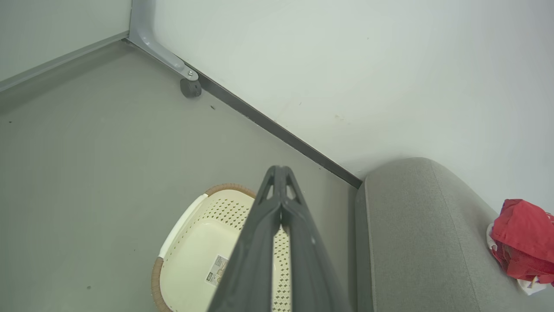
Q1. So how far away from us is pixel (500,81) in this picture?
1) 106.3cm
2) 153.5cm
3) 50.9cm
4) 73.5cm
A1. 3

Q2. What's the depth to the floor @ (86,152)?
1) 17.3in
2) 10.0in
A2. 1

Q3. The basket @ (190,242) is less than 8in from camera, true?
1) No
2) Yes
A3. 1

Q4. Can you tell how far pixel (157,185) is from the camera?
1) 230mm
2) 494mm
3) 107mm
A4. 2

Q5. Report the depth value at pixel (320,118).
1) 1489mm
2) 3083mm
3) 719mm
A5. 3

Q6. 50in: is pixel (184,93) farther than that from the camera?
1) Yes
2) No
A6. 2

